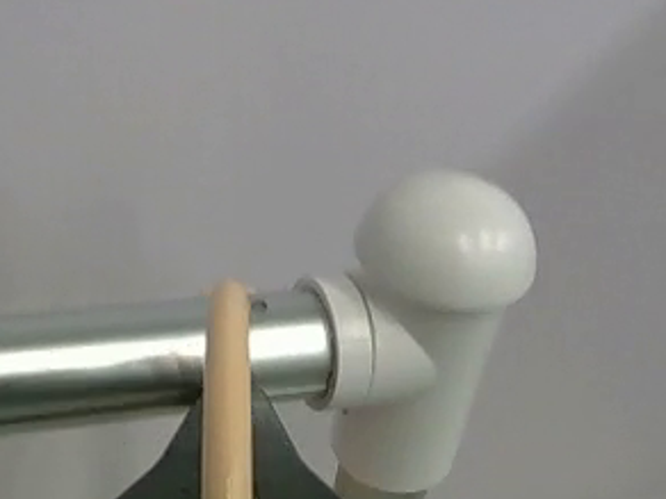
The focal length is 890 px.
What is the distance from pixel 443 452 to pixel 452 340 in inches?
1.36

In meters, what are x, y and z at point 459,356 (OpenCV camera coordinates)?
(0.022, 0.019, 0.156)

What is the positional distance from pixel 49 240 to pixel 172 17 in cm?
11.3

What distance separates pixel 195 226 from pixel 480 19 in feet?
0.540

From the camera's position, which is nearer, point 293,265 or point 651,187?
point 293,265

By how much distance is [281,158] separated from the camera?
0.424 meters

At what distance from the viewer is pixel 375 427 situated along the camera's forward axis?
0.171m

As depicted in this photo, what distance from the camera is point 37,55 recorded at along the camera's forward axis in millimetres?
341

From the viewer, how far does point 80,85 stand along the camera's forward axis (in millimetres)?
356

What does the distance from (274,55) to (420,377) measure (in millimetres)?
260

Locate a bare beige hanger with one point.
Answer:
(229, 411)

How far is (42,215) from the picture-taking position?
0.381 meters

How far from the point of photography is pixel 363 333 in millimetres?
153

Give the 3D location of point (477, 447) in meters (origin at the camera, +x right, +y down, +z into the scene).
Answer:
(0.105, 0.146, 0.659)

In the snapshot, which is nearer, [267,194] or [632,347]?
[267,194]

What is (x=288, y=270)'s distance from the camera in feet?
1.534

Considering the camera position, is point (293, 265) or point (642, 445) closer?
point (293, 265)

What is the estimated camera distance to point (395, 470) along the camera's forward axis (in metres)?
0.177

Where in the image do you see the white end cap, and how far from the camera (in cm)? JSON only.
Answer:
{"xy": [443, 238], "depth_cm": 15.1}
